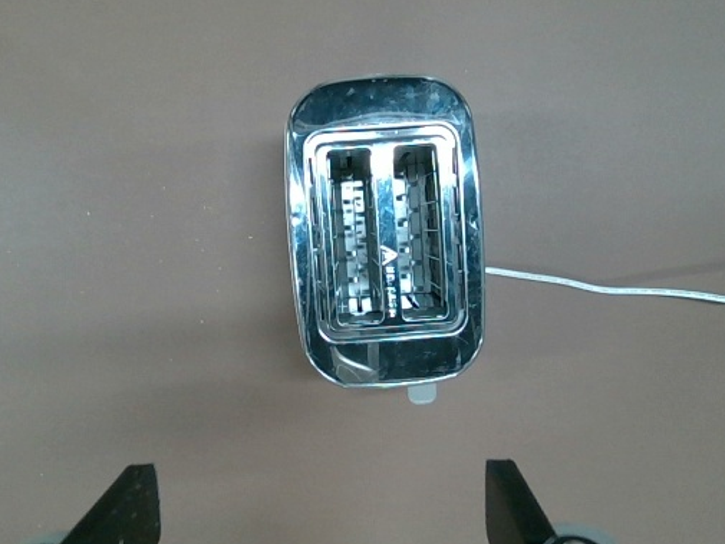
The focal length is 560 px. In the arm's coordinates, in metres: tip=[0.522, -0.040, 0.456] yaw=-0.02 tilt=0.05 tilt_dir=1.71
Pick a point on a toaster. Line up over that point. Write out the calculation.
Toaster: pixel (382, 249)
Where the gripper would land: (345, 319)
Offset right in the image: about 0.030 m
Offset up in the image: about 0.058 m
Image right, in the arm's axes = (cos(yaw), sin(yaw)) = (cos(-0.02), sin(-0.02)) = (1.000, -0.020)
Image up, in the arm's axes = (-sin(yaw), cos(yaw)) = (0.020, 1.000)
Move = offset right * image right + offset up * image up = 0.030 * (1.000, -0.020) + 0.058 * (0.020, 1.000) = (0.031, 0.057) m
Goal = tip + move = (0.522, -0.040) + (0.031, 0.057) = (0.553, 0.017) m
Length of the move = sqrt(0.031^2 + 0.057^2) = 0.065 m
Lined up already (within 0.02 m)? 0.065 >= 0.02, so no
